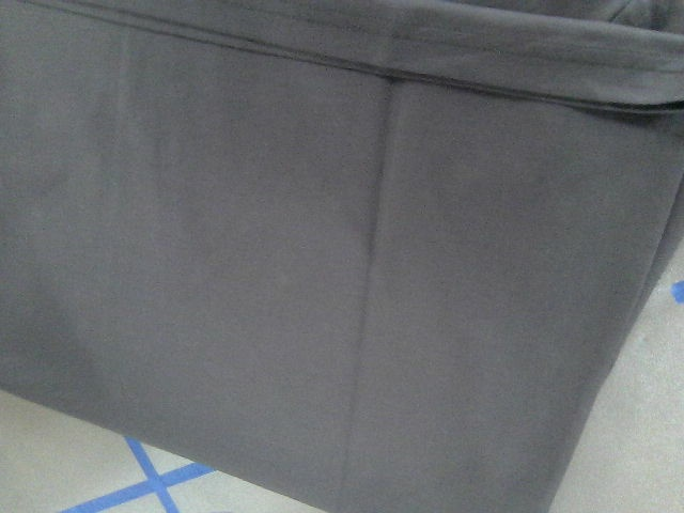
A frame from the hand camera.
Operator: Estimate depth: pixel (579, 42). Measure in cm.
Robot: 22.1
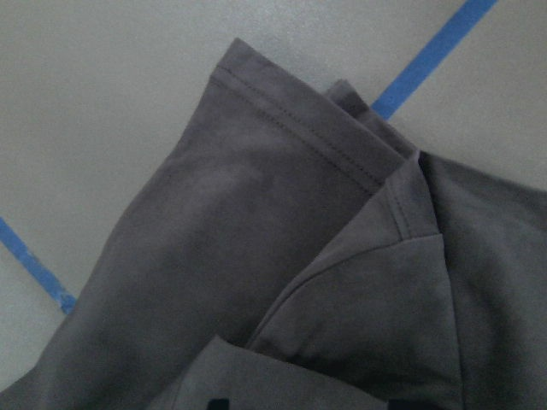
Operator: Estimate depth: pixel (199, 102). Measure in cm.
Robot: 19.2
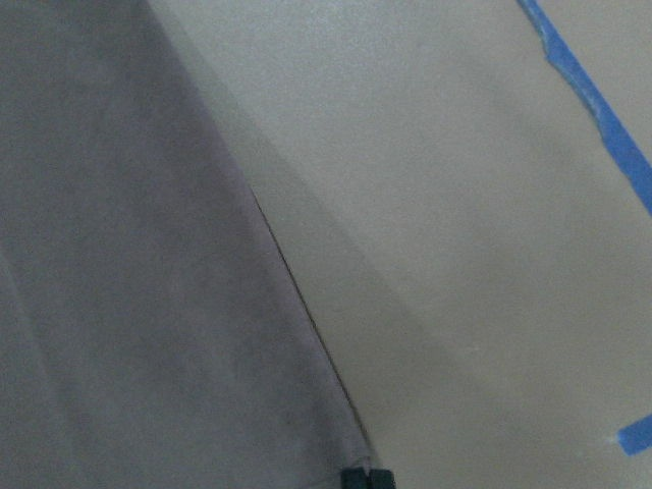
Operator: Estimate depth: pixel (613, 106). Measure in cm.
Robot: 18.6
